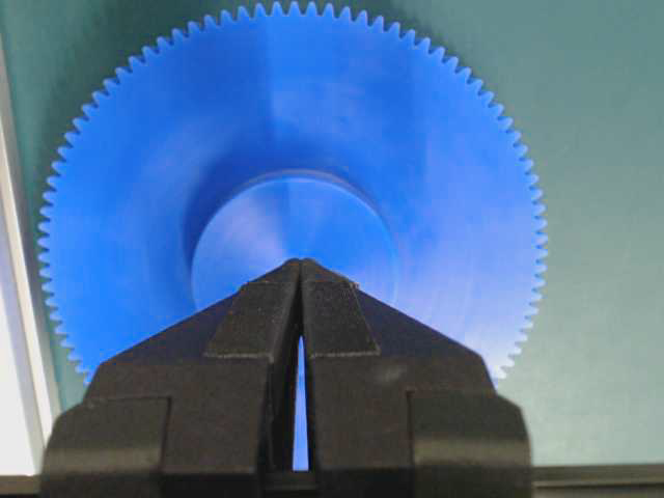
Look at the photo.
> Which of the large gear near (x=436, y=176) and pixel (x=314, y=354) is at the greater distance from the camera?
The large gear near (x=436, y=176).
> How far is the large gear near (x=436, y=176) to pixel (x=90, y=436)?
146 mm.
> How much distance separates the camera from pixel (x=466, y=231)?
210 mm.
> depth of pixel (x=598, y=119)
213 mm.
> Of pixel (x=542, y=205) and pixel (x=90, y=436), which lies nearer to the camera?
Pixel (x=90, y=436).
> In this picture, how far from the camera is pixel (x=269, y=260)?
201 mm.
